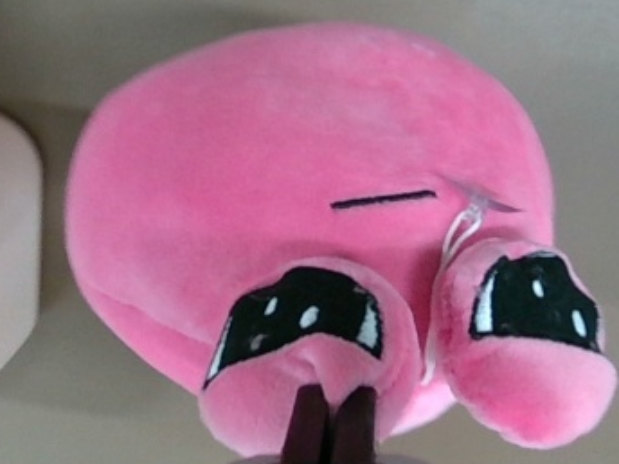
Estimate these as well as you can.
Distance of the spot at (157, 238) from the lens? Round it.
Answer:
The spot at (157, 238) sits about 23 cm away.
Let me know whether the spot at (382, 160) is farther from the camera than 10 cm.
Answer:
yes
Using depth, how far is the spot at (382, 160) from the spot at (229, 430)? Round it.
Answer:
Close to 10 cm.
